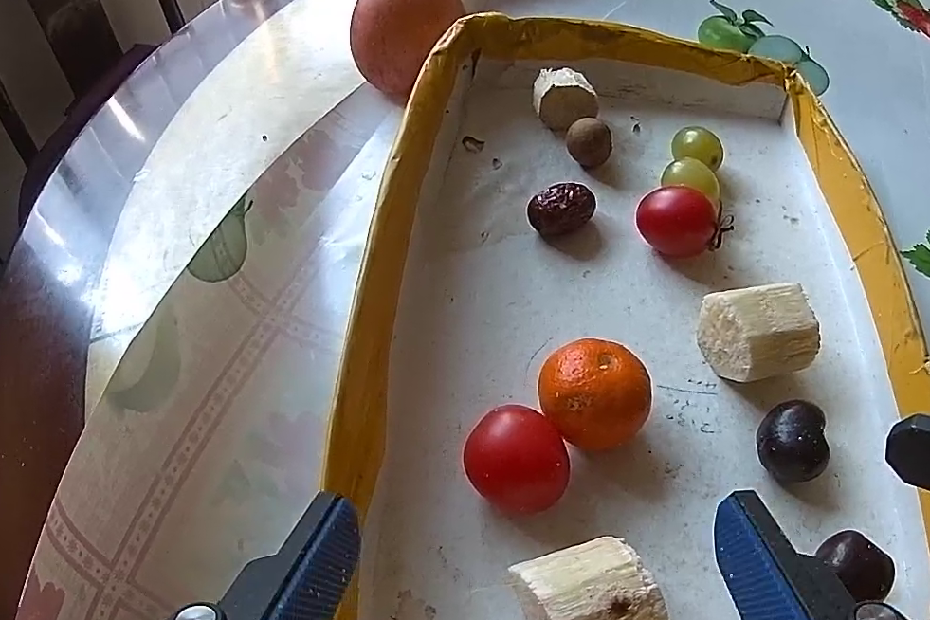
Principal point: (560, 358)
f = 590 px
Assuming the axes x forward, y left, z up, what is the location of the wrinkled red date in m relative to the camera? -> [0.231, -0.010, 0.054]
x, y, z in m of the apple relative to the camera (x forward, y left, z up)? -> [0.271, 0.069, 0.166]
How is the mandarin positioned relative to the camera? Give its x, y, z in m, where the axes are x forward, y left, z up. -> [0.171, -0.018, -0.014]
